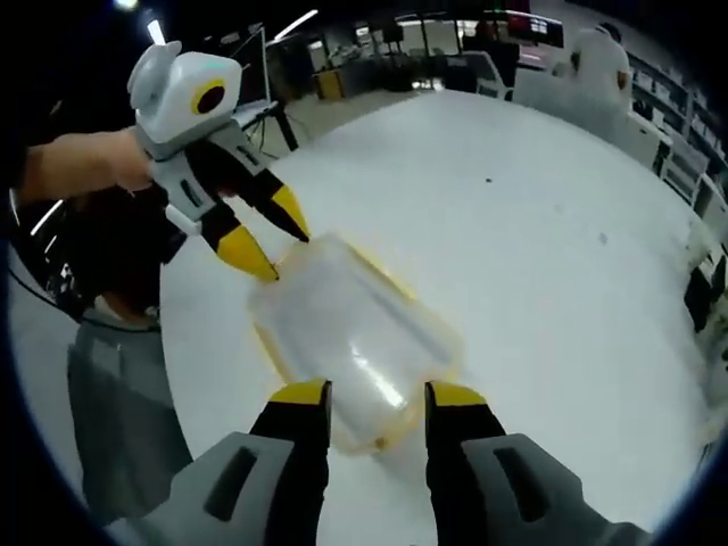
What's the depth to the point at (476, 400)? Roughly is fine. The distance between the camera and the point at (476, 400) comes out to 84mm.
Say the depth of the point at (509, 316). Roughly is fine. Seen from the camera, the point at (509, 316) lies at a depth of 210mm.
between the point at (292, 393) and the point at (516, 231) which is further from camera Comparing the point at (516, 231) and the point at (292, 393), the more distant object is the point at (516, 231).
what depth is the point at (400, 370) at
Roughly is fine. The depth of the point at (400, 370) is 206mm.
Next, the distance between the point at (330, 267) and the point at (516, 231). Roughly is fine. distance from the point at (330, 267) to the point at (516, 231) is roughly 243mm
At what distance from the camera does the point at (354, 321) appear? Roughly is fine. From the lens, the point at (354, 321) is about 245mm away.
